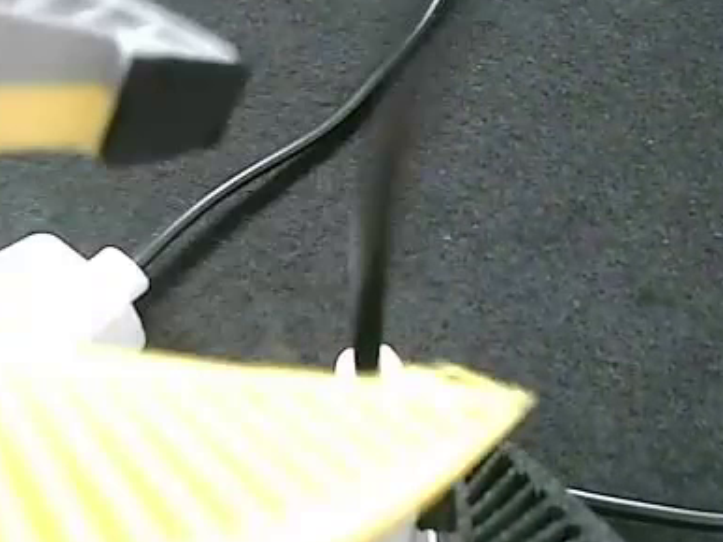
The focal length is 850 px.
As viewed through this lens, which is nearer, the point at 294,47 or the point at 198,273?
the point at 198,273

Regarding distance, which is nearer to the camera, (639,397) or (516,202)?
(639,397)

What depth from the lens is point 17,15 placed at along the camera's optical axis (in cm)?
8.5

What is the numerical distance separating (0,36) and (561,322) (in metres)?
0.123

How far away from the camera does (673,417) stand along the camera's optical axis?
164mm

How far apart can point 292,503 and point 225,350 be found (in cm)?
12.2

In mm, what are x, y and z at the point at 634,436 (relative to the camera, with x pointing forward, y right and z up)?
(162, 54, -32)

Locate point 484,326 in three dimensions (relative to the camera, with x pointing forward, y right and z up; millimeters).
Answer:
(177, 26, -12)

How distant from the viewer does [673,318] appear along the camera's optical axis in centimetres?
17.6

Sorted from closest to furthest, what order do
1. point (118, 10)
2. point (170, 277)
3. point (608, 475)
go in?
1. point (118, 10)
2. point (608, 475)
3. point (170, 277)

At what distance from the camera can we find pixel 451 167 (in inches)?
7.89

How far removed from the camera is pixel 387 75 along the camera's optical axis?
216mm

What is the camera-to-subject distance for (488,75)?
0.711 feet

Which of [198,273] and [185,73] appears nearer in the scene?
[185,73]

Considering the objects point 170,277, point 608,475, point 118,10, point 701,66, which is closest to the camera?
point 118,10

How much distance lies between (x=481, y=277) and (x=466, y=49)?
0.230ft

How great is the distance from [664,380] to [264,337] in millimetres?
83

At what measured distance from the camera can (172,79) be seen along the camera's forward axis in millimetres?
95

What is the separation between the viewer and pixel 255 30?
0.227m

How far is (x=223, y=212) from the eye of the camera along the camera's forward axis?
19.4 cm

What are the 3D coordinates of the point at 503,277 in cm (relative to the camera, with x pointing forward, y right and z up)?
(18.3, 3.1, -0.1)

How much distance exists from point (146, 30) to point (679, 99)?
157 mm

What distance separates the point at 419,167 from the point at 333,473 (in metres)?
0.147
